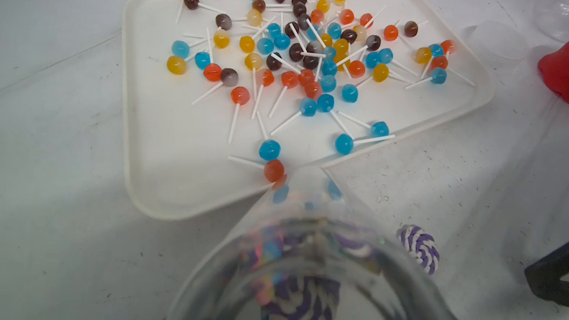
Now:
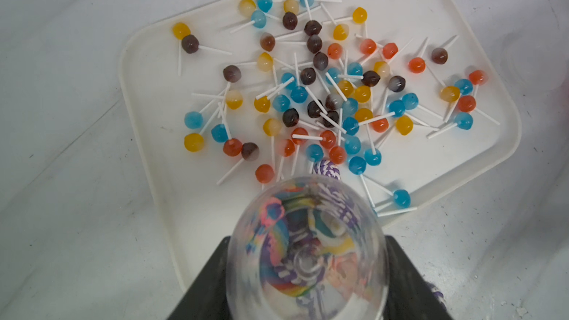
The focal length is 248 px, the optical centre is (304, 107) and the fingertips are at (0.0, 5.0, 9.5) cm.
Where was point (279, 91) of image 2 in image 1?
[263, 34]
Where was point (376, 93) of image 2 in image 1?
[353, 48]
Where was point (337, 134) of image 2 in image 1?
[315, 73]
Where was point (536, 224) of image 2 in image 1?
[530, 178]
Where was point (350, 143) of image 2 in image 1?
[327, 82]
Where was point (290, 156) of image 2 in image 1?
[268, 86]
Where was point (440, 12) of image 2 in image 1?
[410, 5]
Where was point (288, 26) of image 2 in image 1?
out of view
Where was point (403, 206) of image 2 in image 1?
[381, 135]
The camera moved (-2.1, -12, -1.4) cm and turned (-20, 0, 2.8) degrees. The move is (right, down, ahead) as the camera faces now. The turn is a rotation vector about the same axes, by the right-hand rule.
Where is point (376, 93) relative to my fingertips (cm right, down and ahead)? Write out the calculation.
Match in image 1: (353, 48)
Lens distortion: small
With the camera's turn undone = (353, 48) rotated by (20, 0, -2.8) degrees = (355, -59)
Disparity in y = -59 - 93 = -152 px
Pixels from centre = -59 - 107 = -166 px
Depth = (focal length * move down - pixels from centre * move ahead) / disparity = (248 * (-12) - (-166) * (-1.4)) / (-152) = (-2976 - 232.4) / (-152) = -3208.4 / (-152) = 21.1 cm
Right of the camera = (x - centre x) * depth / focal length = (376 - 304) * 21.1 / 248 = 6.1 cm
Down from the camera = (y - centre y) * depth / focal length = (93 - 107) * 21.1 / 248 = -1.2 cm
Offset = (right, down, depth) - fingertips = (6.1, -1.2, 21.1) - (0.0, 5.0, 9.5) = (6.1, -6.2, 11.6) cm
Would the fingertips close on that exact spot? no
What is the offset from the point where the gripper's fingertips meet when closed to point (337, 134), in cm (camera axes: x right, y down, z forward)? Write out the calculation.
Match in image 1: (315, 73)
Lens distortion: small
With the camera's turn undone = (315, 73) rotated by (20, 0, -2.8) degrees = (312, -24)
Disparity in y = -24 - 134 = -158 px
Pixels from centre = -24 - 107 = -131 px
Depth = (focal length * move down - pixels from centre * move ahead) / disparity = (248 * (-12) - (-131) * (-1.4)) / (-158) = (-2976 - 183.4) / (-158) = -3159.4 / (-158) = 20.0 cm
Right of the camera: about 2.6 cm
Down from the camera: about 2.0 cm
Offset = (right, down, depth) - fingertips = (2.6, 2.0, 20.0) - (0.0, 5.0, 9.5) = (2.6, -3.0, 10.5) cm
Would the fingertips close on that exact spot? no
